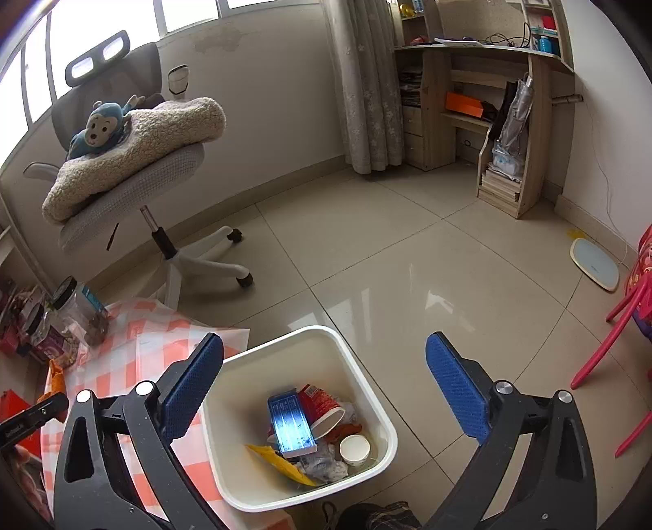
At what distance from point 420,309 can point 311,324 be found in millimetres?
306

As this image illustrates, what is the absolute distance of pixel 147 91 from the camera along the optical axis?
22.63 inches

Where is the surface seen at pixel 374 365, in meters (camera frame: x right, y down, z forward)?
(0.115, 0.238, 0.563)

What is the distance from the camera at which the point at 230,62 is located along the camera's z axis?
0.846 m

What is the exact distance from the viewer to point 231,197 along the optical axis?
126.0cm

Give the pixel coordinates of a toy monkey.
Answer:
[100,131]

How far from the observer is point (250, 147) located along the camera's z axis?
1158mm

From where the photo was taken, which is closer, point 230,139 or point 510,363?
point 510,363

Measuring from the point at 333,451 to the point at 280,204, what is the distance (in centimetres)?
113.1

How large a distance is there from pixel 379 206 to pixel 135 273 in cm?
132.0

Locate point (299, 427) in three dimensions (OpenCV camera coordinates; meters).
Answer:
(-0.040, 0.245, 0.326)

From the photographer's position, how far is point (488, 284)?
2.133 ft

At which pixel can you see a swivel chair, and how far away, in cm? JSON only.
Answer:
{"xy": [135, 196], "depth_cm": 42.9}

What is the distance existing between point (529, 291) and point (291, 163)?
50.14 inches

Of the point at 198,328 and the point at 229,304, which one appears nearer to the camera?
the point at 198,328

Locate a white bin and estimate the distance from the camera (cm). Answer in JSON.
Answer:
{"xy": [379, 416], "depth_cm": 23.8}

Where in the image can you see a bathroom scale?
(594,269)

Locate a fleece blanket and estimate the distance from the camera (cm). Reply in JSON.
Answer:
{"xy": [135, 143], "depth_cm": 38.5}

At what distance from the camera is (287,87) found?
3.444ft

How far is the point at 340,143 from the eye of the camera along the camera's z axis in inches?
53.42

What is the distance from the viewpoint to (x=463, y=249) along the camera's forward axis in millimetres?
779

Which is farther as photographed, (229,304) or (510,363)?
(229,304)
